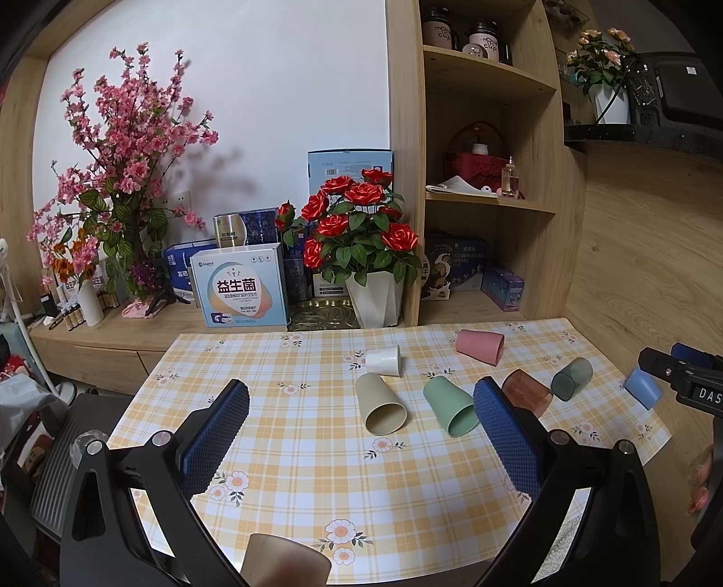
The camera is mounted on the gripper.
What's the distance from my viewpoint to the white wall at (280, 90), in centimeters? 74.8
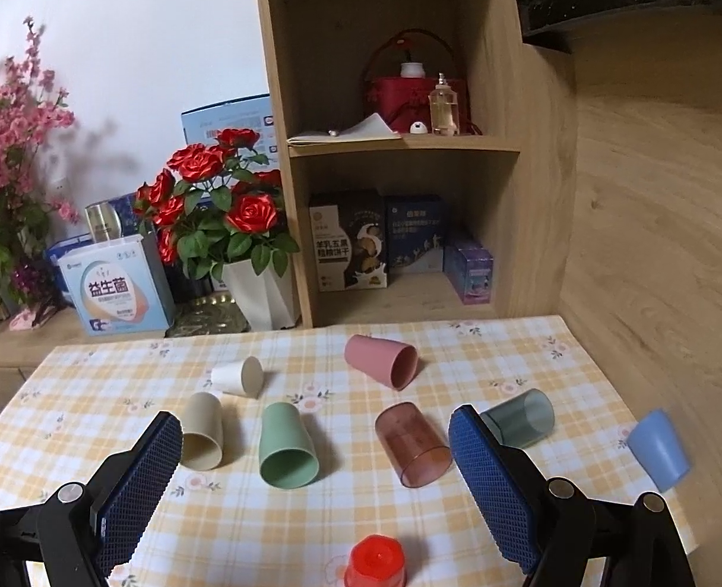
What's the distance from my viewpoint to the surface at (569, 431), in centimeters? 45.3
